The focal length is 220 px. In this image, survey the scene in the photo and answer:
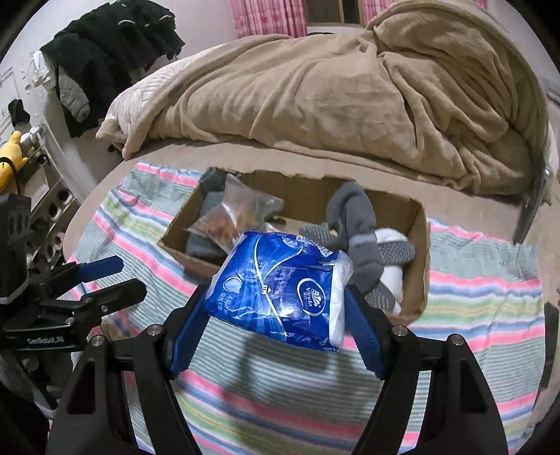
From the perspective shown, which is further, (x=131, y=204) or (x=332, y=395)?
(x=131, y=204)

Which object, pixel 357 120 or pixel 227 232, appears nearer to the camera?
pixel 227 232

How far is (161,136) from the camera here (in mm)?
519

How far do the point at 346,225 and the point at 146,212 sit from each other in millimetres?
326

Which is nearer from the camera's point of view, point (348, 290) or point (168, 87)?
point (348, 290)

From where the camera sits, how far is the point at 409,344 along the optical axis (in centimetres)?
6.2

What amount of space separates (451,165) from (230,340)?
41.9cm

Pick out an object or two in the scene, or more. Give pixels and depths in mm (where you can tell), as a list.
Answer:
- rumpled tan blanket (333, 98): 305 mm
- clear snack bag (238, 213)
- cardboard box (418, 252): 159 mm
- blue tissue pack (280, 291): 98 mm
- striped cloth (473, 298)

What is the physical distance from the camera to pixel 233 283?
0.103 meters

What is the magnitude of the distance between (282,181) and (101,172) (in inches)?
69.42

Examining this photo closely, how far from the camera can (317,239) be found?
180 mm

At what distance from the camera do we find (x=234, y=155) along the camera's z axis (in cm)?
42.2

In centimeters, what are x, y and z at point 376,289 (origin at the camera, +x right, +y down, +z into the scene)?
(7.7, 4.4, 15.0)

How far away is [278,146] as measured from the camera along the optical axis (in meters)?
0.407

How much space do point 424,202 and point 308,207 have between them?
0.212 metres

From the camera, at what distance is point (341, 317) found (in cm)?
9.6

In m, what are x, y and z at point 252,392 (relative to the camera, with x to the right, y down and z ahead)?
(-0.022, 0.147, 0.157)

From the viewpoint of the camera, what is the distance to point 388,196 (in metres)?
0.186
